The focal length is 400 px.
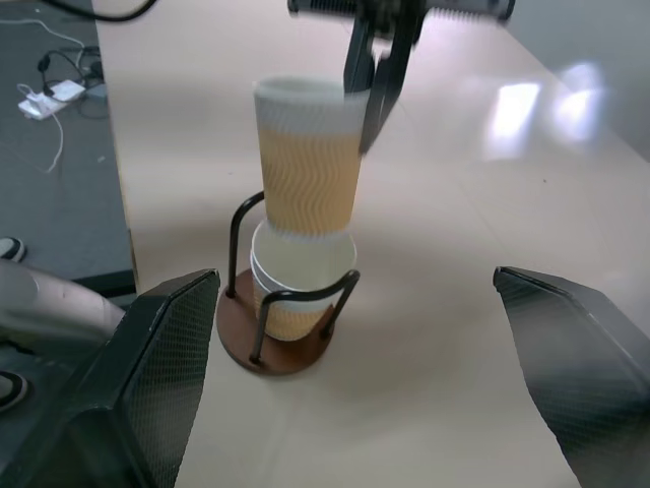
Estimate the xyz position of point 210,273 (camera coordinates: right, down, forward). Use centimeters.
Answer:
(-2.7, 0.7, 9.9)

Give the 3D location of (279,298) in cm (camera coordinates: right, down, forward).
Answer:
(-2.5, 3.4, 25.0)

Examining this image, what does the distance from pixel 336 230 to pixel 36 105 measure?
5.391 ft

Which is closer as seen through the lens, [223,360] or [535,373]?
[535,373]

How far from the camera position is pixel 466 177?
525 millimetres

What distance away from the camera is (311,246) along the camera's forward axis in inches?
10.00

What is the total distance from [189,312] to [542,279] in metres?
0.076

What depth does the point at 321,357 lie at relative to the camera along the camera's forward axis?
0.345 m

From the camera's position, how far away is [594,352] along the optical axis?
2.68 inches

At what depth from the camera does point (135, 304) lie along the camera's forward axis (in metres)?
0.075

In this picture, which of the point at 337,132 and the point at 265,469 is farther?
the point at 265,469

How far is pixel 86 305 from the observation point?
0.480m

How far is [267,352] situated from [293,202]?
0.501 ft

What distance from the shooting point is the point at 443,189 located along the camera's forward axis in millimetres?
502

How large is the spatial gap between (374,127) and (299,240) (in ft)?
0.268

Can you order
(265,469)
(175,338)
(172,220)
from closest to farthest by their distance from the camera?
(175,338), (265,469), (172,220)

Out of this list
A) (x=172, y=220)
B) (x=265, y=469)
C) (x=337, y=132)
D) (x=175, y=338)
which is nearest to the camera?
(x=175, y=338)

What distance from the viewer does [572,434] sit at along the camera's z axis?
0.240ft

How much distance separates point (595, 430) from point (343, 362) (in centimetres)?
28.9

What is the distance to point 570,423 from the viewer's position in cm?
7.3

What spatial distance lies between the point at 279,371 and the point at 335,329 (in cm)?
6.5

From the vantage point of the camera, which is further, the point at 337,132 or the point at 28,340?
the point at 28,340

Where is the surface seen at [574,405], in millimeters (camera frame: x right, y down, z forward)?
(46, 29, 72)
